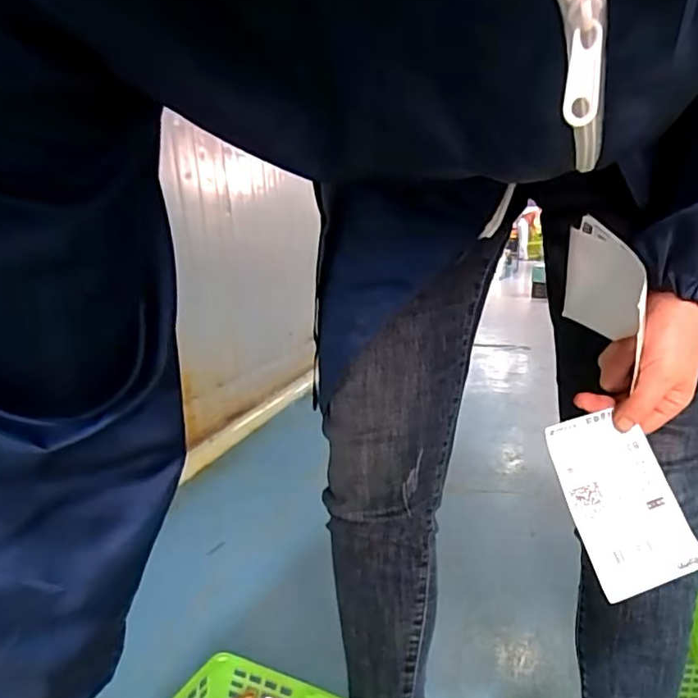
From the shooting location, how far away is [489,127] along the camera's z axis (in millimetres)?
238

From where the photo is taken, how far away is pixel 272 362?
250.4 centimetres

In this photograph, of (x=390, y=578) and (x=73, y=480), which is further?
(x=390, y=578)

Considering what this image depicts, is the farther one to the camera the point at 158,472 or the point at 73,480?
the point at 158,472

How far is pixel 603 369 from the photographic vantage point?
0.41 metres

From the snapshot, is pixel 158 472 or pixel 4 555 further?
pixel 158 472

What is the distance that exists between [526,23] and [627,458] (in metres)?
0.30

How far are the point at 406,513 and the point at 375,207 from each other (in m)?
0.27

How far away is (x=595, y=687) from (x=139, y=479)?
0.47m

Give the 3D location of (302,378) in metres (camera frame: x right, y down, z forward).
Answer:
(-0.190, 0.159, 2.620)

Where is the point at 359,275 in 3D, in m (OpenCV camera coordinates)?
(0.014, -0.058, 0.503)

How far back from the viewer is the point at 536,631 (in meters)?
0.87

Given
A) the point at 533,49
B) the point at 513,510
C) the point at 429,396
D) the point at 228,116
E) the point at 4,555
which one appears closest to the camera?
the point at 533,49

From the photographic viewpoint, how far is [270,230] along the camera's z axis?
8.681 ft

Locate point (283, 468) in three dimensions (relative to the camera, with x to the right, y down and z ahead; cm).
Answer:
(-27.3, 54.6, 248.4)

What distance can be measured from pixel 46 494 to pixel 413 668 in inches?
16.02

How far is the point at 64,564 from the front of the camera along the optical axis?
33.6 cm

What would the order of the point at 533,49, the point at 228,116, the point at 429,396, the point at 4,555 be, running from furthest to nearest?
the point at 429,396 → the point at 4,555 → the point at 228,116 → the point at 533,49

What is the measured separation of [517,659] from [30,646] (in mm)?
749

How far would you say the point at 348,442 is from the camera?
491 millimetres

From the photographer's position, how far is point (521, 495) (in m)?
1.62

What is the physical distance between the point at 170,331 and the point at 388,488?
24.2 cm

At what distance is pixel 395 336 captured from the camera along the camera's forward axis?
496 millimetres
